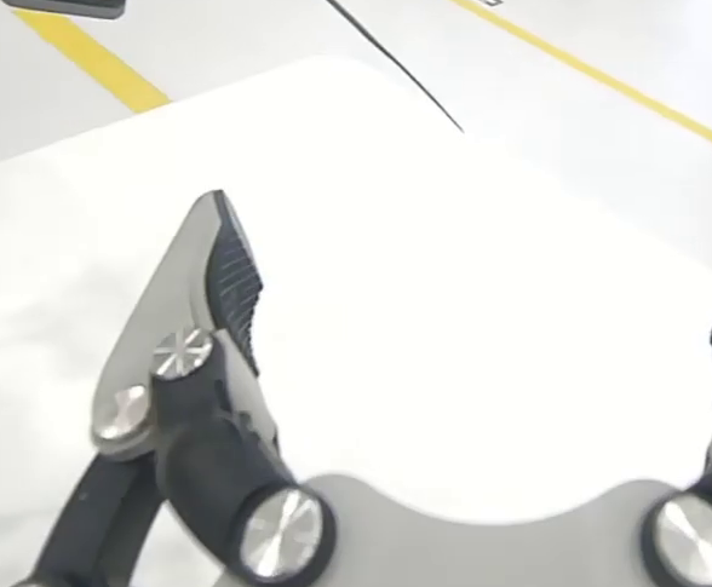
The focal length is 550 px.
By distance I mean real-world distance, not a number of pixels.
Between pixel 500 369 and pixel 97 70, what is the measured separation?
1.626m

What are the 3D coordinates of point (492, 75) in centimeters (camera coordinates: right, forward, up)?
(50.4, 188.4, 82.0)

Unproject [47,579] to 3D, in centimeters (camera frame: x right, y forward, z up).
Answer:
(-3.2, 8.2, -3.0)

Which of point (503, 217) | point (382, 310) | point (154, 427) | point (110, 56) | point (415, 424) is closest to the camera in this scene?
point (154, 427)

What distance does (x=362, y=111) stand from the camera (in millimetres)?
535

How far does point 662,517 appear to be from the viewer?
0.185 feet

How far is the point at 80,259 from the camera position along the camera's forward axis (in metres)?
0.404

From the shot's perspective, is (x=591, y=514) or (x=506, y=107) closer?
(x=591, y=514)

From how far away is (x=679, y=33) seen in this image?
2.425m

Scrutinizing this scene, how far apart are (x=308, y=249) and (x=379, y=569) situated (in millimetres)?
366

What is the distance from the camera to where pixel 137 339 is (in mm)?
100

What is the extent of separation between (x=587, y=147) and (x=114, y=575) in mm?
1854

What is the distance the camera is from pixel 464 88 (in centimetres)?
179.9

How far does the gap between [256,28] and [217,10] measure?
165 millimetres

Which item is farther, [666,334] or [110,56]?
[110,56]

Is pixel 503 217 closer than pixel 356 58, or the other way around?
pixel 503 217

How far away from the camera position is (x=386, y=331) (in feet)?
1.272

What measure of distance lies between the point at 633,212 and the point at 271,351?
4.770 ft

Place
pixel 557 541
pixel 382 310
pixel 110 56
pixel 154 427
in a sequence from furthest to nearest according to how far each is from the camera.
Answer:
pixel 110 56, pixel 382 310, pixel 154 427, pixel 557 541

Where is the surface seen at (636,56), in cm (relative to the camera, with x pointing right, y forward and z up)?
(131.0, 217.1, 110.2)

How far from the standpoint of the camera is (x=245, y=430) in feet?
0.272

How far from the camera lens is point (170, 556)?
0.309 metres

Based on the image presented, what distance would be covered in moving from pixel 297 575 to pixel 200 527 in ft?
0.057
